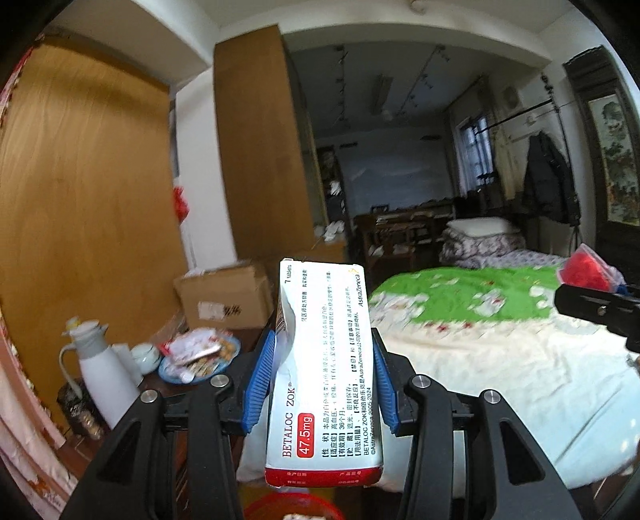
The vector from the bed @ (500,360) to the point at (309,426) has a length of 0.47 m.
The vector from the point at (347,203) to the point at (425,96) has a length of 2.22 m.
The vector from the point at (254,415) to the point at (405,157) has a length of 4.42 m.
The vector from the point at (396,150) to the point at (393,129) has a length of 0.42 m.
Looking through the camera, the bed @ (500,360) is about 0.37 m away.
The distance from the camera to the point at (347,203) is 4.03 m.
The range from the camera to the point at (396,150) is 3.73 m.
